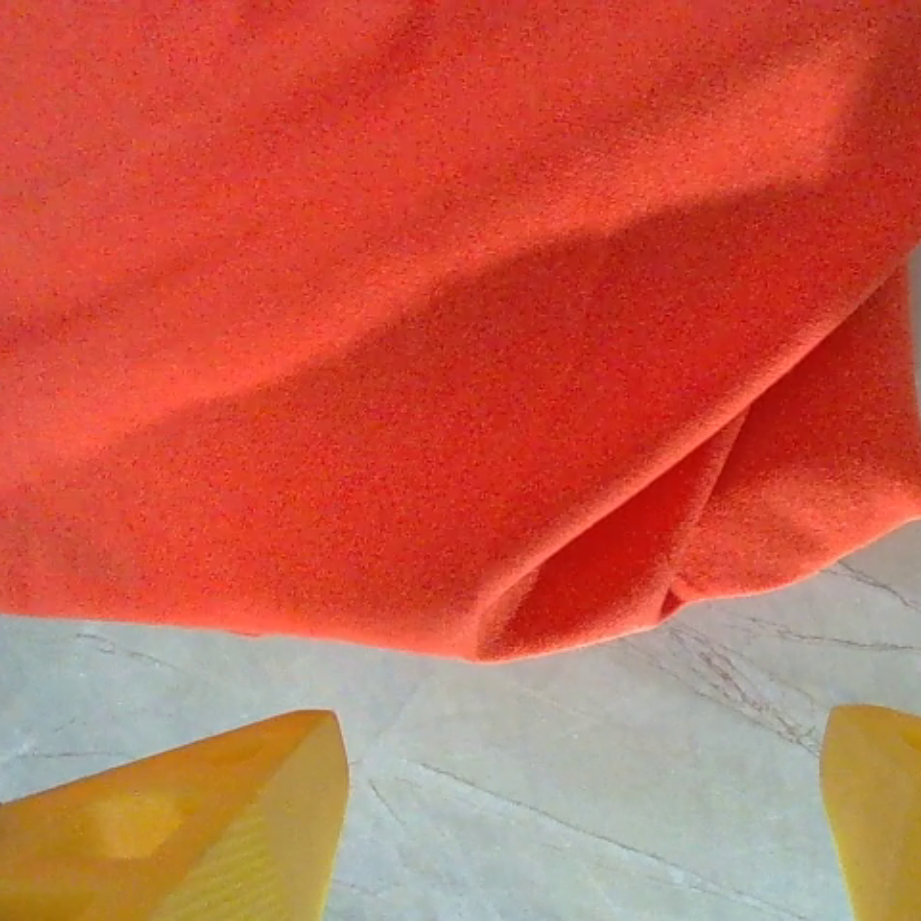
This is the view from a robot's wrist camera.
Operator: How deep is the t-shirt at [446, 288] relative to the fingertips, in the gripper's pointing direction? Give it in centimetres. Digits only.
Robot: 4.4
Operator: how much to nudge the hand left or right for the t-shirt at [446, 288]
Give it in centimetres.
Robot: left by 2.0
